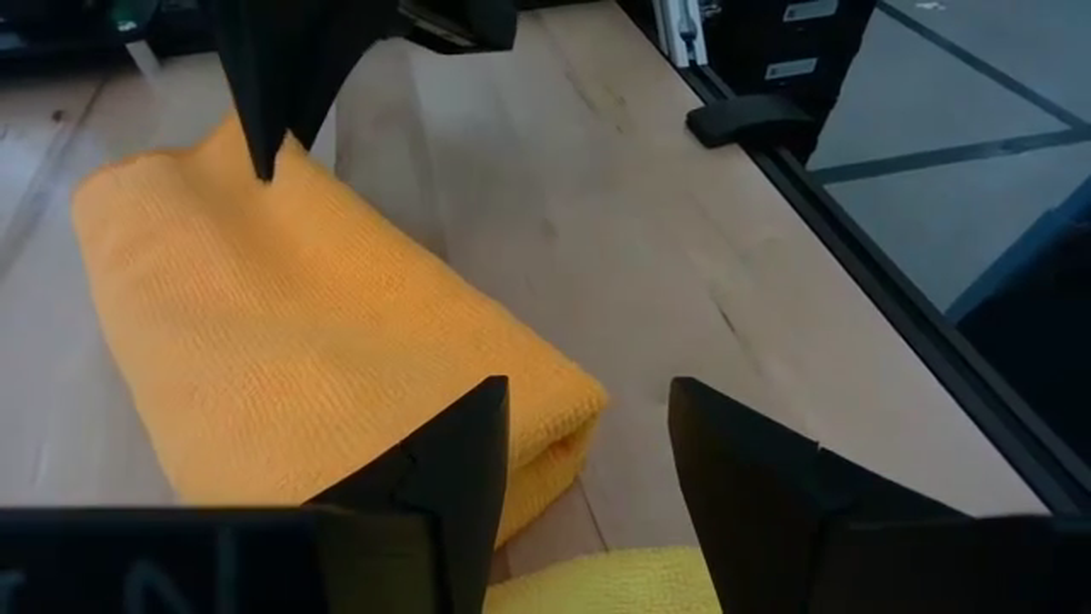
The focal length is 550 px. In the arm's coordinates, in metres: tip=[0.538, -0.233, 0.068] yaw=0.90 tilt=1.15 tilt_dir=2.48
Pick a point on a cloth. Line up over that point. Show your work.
Cloth: pixel (626, 580)
Spot straight below the gripper: (591, 536)
Error right in the picture ≈ 0.008 m
Error up in the picture ≈ -0.014 m
Picture right, in the arm's axes = (cos(yaw), sin(yaw)) = (cos(0.90), sin(0.90)) = (0.622, 0.783)
Picture up, in the arm's axes = (-sin(yaw), cos(yaw)) = (-0.783, 0.622)
Move = error right × picture right + error up × picture up = 0.008 × (0.622, 0.783) + (-0.014) × (-0.783, 0.622) = (0.016, -0.002) m
Target = tip + move = (0.538, -0.233) + (0.016, -0.002) = (0.554, -0.235) m
Distance to move = √(0.016² + (-0.002)²) = 0.016 m
Lined up before the move (within 0.02 m)? 0.016 < 0.02, so yes
